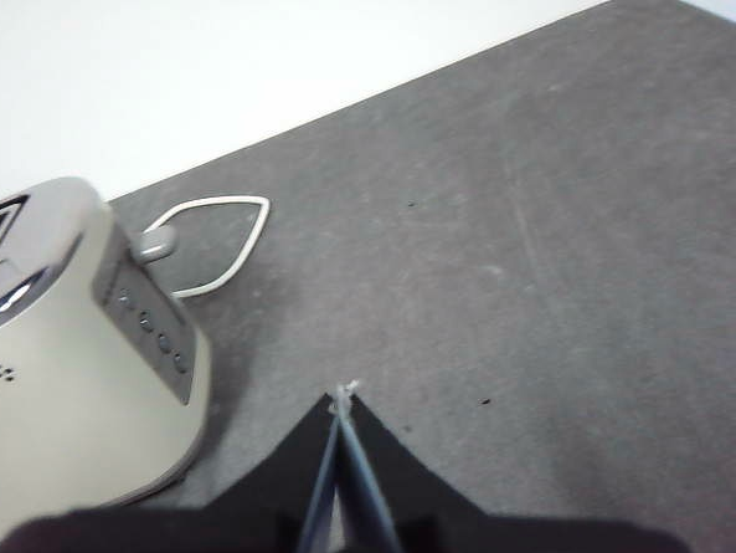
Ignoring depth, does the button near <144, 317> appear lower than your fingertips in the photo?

No.

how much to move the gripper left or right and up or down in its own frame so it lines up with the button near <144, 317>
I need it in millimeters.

Move 129 mm left and 68 mm down.

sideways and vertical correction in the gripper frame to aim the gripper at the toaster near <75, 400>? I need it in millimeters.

You'd move 152 mm left and 95 mm down.

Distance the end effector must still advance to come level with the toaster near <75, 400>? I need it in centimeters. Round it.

16 cm or so.

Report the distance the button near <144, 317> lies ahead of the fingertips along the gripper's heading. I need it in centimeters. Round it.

21 cm.

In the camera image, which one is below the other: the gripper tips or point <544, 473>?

In the camera image, point <544, 473> is below the gripper tips.

